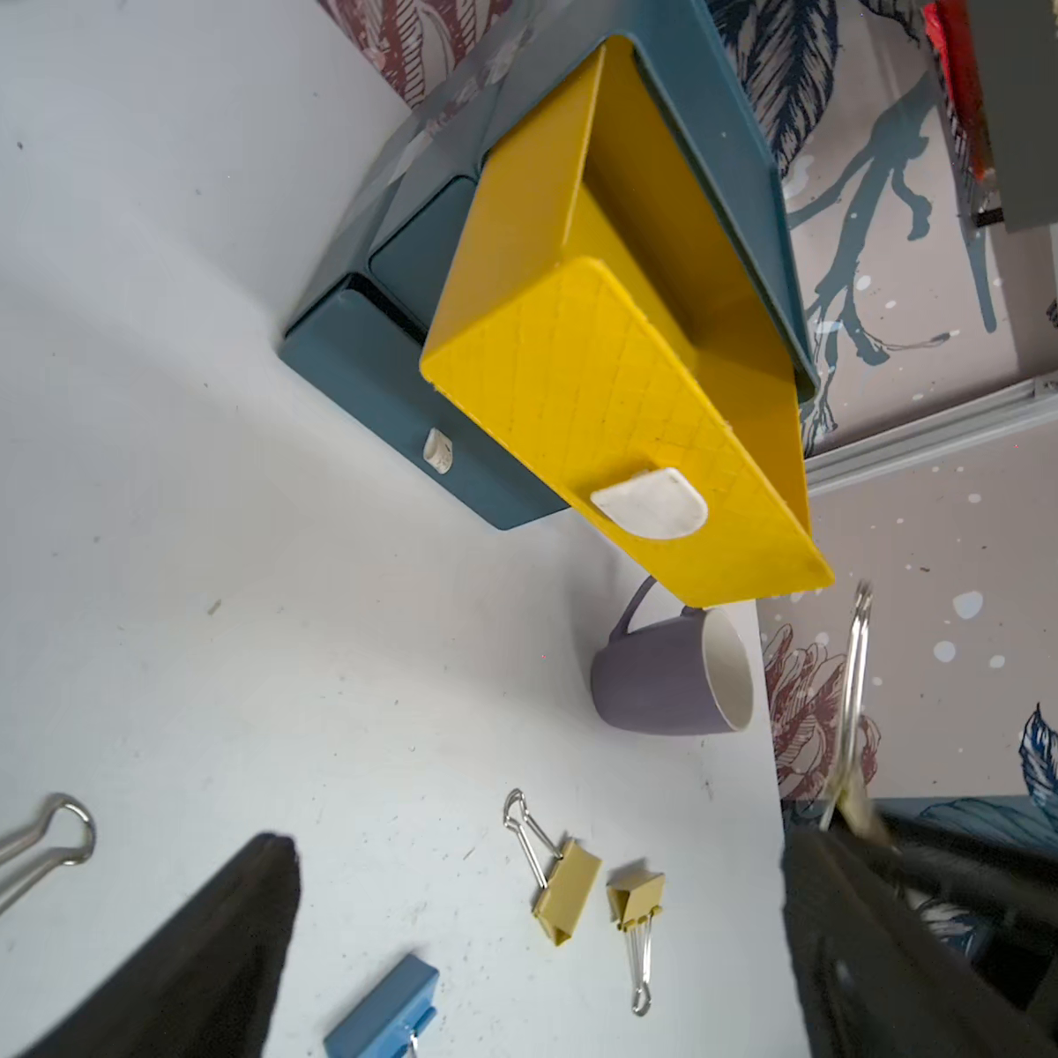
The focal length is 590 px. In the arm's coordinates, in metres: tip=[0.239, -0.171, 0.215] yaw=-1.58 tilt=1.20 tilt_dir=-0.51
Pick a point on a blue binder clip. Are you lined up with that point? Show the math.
Blue binder clip: at (408, 1011)
Going straight down, the gripper lands at: (88, 855)
Offset right in the picture ~ 0.137 m
Offset up in the picture ~ -0.059 m
Picture right, in the arm's axes = (cos(yaw), sin(yaw)) = (cos(-1.58), sin(-1.58)) = (-0.009, -1.000)
Picture up, in the arm's axes = (-sin(yaw), cos(yaw)) = (1.000, -0.009)
Move = offset right * picture right + offset up * picture up = 0.137 * (-0.009, -1.000) + (-0.059) * (1.000, -0.009) = (-0.060, -0.136) m
Target = tip + move = (0.239, -0.171) + (-0.060, -0.136) = (0.179, -0.307) m
Distance to move = sqrt((-0.060)**2 + (-0.136)**2) = 0.149 m
Lined up (within 0.02 m)? 0.149 >= 0.02, so no
